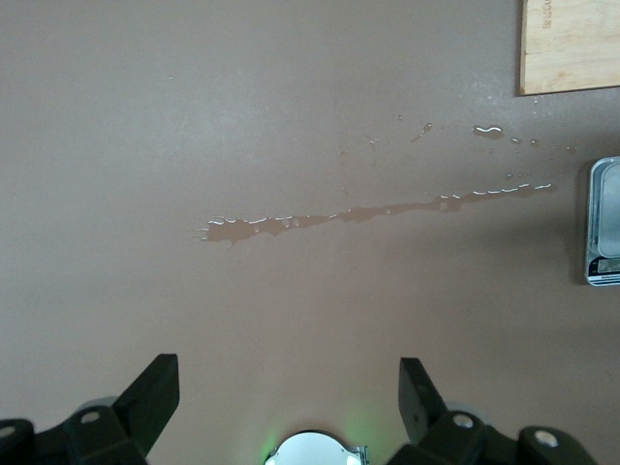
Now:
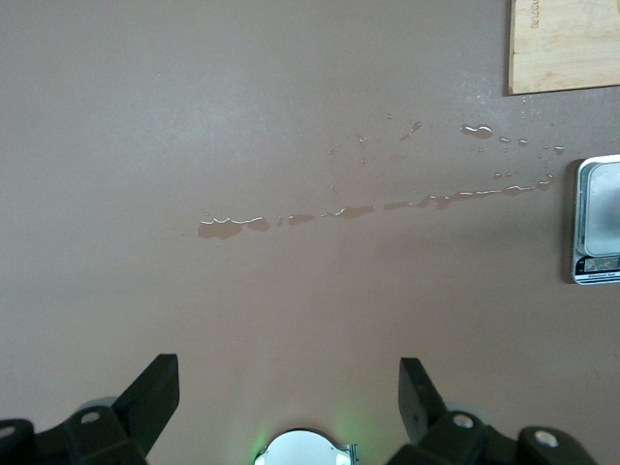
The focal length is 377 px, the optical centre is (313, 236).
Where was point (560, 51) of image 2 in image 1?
[572, 51]
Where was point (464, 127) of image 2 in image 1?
[475, 128]
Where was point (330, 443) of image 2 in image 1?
[341, 445]
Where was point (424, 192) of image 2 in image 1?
[435, 193]
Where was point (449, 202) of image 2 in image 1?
[461, 204]
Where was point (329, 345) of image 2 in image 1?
[340, 347]
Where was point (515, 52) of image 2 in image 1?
[527, 53]
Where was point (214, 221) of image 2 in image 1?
[224, 221]
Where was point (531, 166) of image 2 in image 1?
[543, 166]
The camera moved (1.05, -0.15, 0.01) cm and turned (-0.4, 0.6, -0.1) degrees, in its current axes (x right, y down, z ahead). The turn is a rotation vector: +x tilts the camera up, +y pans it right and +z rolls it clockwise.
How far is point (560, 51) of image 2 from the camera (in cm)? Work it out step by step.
Match in image 1: (572, 51)
Lens distortion: small
With the camera's turn undone = (572, 51) rotated by (0.4, -0.6, 0.1) degrees = (567, 50)
Parallax in x = 567 - 560 = 7 px, too small to triangulate
Depth ≈ 52.6 cm
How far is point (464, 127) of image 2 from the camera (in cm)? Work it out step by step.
Match in image 1: (475, 128)
Lens distortion: small
With the camera's turn undone = (475, 128) rotated by (0.4, -0.6, 0.1) degrees = (471, 126)
Parallax in x = 471 - 464 = 7 px, too small to triangulate
Depth ≈ 57.0 cm
